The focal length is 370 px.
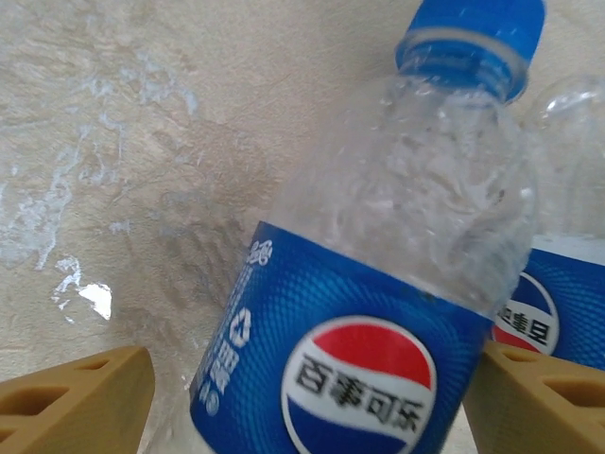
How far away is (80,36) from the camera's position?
0.101m

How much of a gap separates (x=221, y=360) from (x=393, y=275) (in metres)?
0.038

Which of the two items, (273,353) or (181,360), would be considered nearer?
(273,353)

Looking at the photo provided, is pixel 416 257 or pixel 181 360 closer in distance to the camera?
pixel 416 257

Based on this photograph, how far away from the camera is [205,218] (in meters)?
0.110

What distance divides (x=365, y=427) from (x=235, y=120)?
0.281 feet

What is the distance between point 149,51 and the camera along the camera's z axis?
0.104 meters

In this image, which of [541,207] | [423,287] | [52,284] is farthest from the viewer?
[541,207]

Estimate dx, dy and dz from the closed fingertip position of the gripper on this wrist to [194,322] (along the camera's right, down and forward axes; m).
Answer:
(-0.033, -0.005, 0.018)

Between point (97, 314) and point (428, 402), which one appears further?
point (97, 314)

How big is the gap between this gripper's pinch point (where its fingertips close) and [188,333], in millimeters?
39

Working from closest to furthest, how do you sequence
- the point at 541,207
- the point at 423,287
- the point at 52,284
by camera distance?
the point at 423,287 → the point at 52,284 → the point at 541,207

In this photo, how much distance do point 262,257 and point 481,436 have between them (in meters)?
0.063

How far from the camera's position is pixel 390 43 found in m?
0.114

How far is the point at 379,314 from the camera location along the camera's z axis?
6.5 centimetres

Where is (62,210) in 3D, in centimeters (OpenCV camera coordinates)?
(-6.7, -0.4, 10.4)

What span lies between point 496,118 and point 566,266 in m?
0.040

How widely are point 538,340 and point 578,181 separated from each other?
6.8 cm

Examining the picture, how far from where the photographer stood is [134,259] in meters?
0.108

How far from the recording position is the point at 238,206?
0.365 ft

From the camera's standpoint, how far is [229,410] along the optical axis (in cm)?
6.9

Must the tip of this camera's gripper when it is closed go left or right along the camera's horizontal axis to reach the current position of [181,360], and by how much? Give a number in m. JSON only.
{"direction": "left", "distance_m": 0.037}

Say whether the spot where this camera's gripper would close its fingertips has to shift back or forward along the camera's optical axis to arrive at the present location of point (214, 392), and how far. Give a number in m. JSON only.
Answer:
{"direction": "back", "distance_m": 0.022}

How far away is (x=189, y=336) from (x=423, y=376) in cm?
7.3

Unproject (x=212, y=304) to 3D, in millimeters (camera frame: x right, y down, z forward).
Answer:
(-26, 24, 112)

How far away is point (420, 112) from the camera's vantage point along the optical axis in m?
0.080

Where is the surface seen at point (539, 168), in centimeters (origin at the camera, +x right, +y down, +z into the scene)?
(8.2, -1.9, 12.5)
